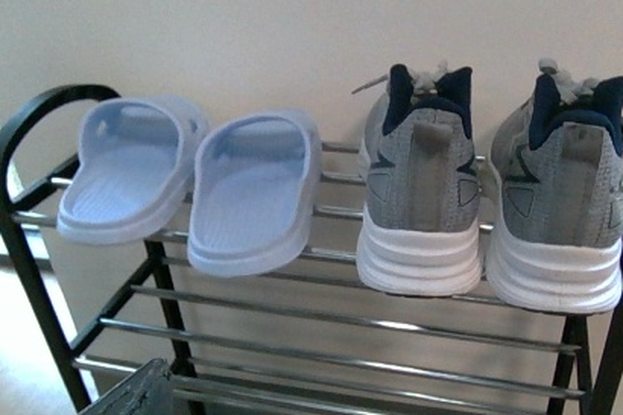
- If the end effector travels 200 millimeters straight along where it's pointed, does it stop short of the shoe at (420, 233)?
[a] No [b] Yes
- [b] Yes
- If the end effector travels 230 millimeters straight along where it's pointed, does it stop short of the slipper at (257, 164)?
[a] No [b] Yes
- [b] Yes
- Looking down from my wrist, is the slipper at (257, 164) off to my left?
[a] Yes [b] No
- [a] Yes
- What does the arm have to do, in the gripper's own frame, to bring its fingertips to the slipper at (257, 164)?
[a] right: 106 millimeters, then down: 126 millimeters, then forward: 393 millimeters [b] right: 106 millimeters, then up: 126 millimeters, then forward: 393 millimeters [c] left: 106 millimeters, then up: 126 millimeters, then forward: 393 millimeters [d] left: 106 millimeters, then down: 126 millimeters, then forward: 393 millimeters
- [d] left: 106 millimeters, then down: 126 millimeters, then forward: 393 millimeters
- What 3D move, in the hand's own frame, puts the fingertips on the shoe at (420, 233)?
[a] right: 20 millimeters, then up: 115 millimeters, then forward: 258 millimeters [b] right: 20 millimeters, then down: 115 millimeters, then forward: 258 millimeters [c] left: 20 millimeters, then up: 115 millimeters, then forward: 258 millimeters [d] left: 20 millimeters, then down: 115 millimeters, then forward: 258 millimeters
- [b] right: 20 millimeters, then down: 115 millimeters, then forward: 258 millimeters
